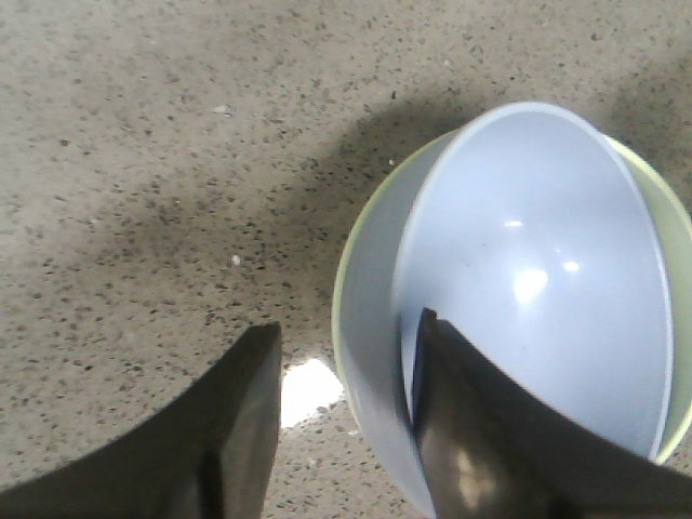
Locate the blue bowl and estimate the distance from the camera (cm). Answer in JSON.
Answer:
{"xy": [541, 271], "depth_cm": 18.0}

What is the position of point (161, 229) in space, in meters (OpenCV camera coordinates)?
(-0.072, -0.002, 0.208)

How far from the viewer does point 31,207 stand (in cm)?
20.1

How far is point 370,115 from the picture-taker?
223 mm

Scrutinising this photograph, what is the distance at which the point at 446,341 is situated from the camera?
0.343 feet

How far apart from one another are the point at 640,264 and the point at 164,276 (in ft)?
0.560

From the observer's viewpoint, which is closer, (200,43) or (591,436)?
(591,436)

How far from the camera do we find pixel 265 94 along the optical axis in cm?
21.6

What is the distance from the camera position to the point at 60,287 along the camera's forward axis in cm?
20.2

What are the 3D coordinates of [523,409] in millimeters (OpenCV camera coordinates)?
(26, 26, 80)

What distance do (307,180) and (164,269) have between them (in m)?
0.067

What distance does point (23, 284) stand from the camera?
0.200 meters

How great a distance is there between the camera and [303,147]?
218 mm

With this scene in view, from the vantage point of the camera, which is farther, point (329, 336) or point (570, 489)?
point (329, 336)

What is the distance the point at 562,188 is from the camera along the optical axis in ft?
0.564

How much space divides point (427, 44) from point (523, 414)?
0.185m

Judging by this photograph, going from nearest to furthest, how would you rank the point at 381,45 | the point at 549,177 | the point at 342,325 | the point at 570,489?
the point at 570,489 < the point at 342,325 < the point at 549,177 < the point at 381,45

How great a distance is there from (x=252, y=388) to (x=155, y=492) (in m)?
0.031
